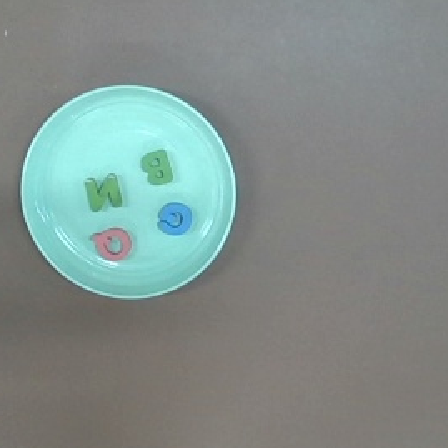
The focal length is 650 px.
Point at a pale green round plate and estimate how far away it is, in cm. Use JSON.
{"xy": [129, 192], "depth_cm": 61.4}
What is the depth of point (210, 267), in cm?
63.5
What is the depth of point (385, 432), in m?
0.678
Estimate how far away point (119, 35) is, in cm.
58.4
